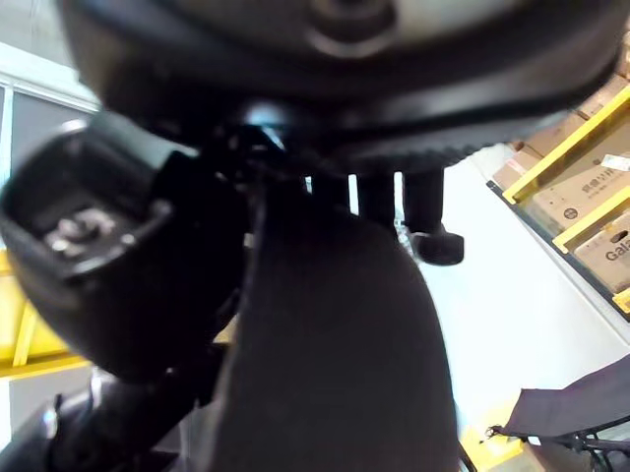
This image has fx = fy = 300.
Quick one: depth of the surface at 423,382? Answer in cm. Roughly is fine.
6 cm
Quick one: depth of the surface at 339,33? Answer in cm. Roughly is fine.
4 cm
Quick one: depth of the surface at 351,292? Answer in cm. Roughly is fine.
7 cm
Quick one: depth of the surface at 442,39? Answer in cm. Roughly is fine.
4 cm
